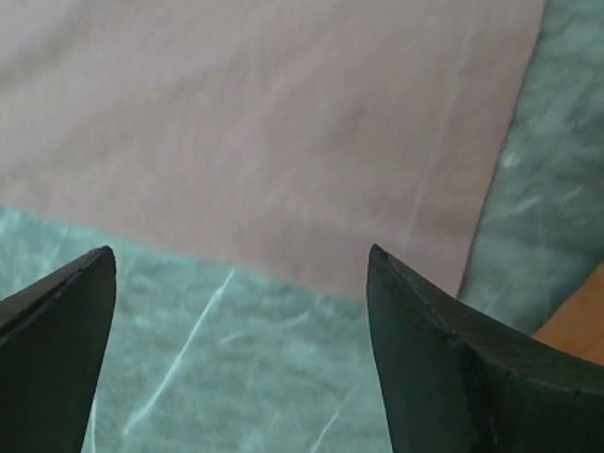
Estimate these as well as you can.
Could you estimate how far point (603, 154) is from the camera in inches? Answer in JSON.
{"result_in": 8.7}
Could you estimate how far point (407, 323) is from the camera in inches? Answer in JSON.
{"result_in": 4.3}
Could you estimate how far point (132, 147) is from the camera in inches? Answer in JSON.
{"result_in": 9.7}
Could you estimate how far point (359, 222) is from the camera in inches? Answer in JSON.
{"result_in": 9.5}
Could you estimate how far point (389, 353) is from the camera in inches? Answer in JSON.
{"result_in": 4.9}
Could you estimate how far point (350, 436) is from the camera in inches? Answer in JSON.
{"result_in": 10.6}
Estimate the camera's range to point (344, 214). Measure in inches. Answer in JSON.
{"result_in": 9.5}
